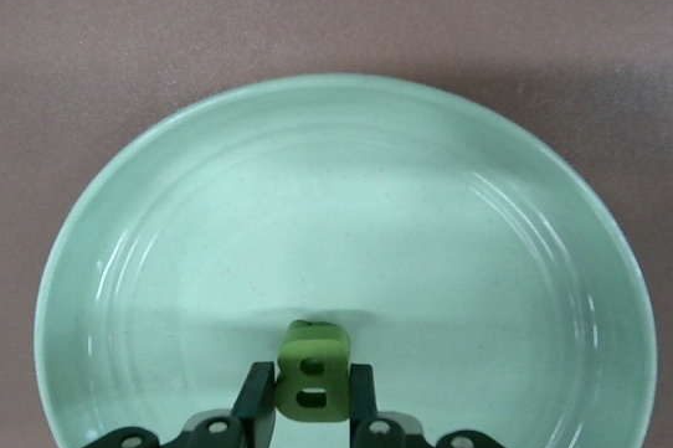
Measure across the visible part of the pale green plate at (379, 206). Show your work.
Real size: about 18.0 cm
Edge pixels: (53, 246), (650, 310)
Size in pixels = sqrt((650 - 53)^2 + (310 - 246)^2) = 600 px
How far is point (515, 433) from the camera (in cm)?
17.9
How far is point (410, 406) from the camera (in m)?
0.181
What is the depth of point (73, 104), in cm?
16.3
